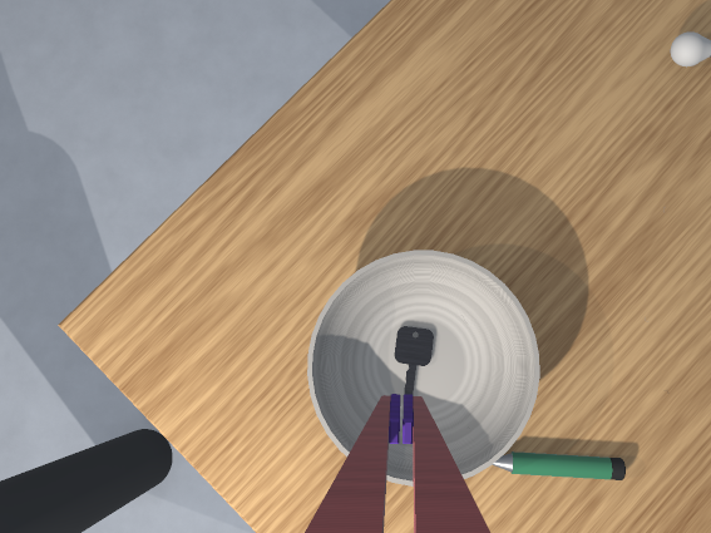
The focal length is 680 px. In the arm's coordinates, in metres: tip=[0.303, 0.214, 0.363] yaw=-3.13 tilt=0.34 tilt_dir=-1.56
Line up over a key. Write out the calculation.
Key: at (413, 351)
Where the gripper would land: (402, 358)
Error right in the picture ~ 0.007 m
Error up in the picture ~ 0.005 m
Picture right, in the arm's axes = (cos(yaw), sin(yaw)) = (cos(-3.13), sin(-3.13)) = (-1.000, -0.012)
Picture up, in the arm's axes = (-sin(yaw), cos(yaw)) = (0.012, -1.000)
Move = error right * picture right + error up * picture up = 0.007 * (-1.000, -0.012) + 0.005 * (0.012, -1.000) = (-0.007, -0.005) m
New position = tip + move = (0.303, 0.214) + (-0.007, -0.005) = (0.296, 0.209) m
Distance to move = sqrt((-0.007)**2 + (-0.005)**2) = 0.009 m
Lined up already (within 0.02 m)? 0.009 < 0.02, so yes
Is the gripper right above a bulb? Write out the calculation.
Bulb: at (696, 49)
Where the gripper would land: (402, 358)
Error right in the picture ~ 0.200 m
Error up in the picture ~ 0.217 m
Picture right, in the arm's axes = (cos(yaw), sin(yaw)) = (cos(-3.13), sin(-3.13)) = (-1.000, -0.012)
Picture up, in the arm's axes = (-sin(yaw), cos(yaw)) = (0.012, -1.000)
Move = error right * picture right + error up * picture up = 0.200 * (-1.000, -0.012) + 0.217 * (0.012, -1.000) = (-0.197, -0.219) m
New position = tip + move = (0.303, 0.214) + (-0.197, -0.219) = (0.106, -0.005) m
Distance to move = sqrt((-0.197)**2 + (-0.219)**2) = 0.295 m
Lined up (within 0.02 m)? 0.295 >= 0.02, so no
